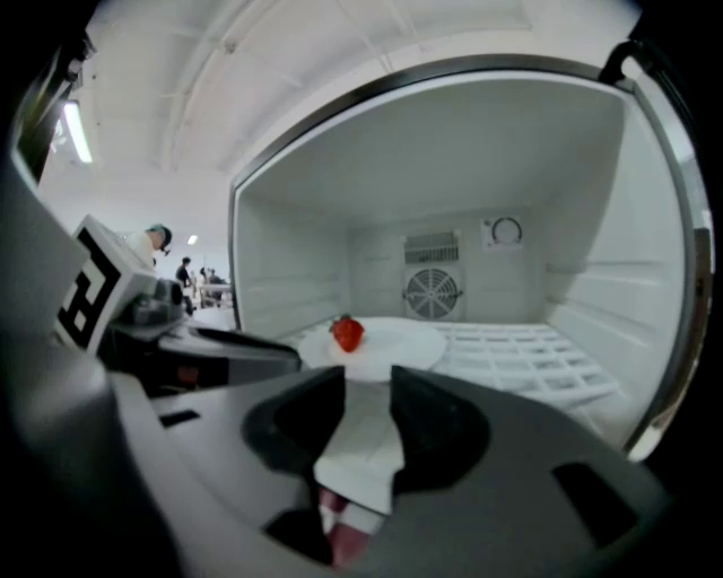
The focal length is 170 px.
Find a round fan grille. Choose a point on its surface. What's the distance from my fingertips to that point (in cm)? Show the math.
Where the fingertips would meet: pixel (355, 366), depth ≈ 10.7 cm
Round fan grille: pixel (429, 294), depth ≈ 25.9 cm
Ahead = object depth − fingertip depth = 25.9 − 10.7 = 15.2 cm
Right of the fingertips ≈ 10.8 cm
Down from the fingertips ≈ -4.0 cm
Total distance = √(ahead² + right² + down²) = √(15.2² + 10.8² + (-4.0)²) = 19.1 cm
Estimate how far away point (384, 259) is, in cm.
30.1
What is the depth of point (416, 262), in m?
0.28
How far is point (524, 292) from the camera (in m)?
0.20
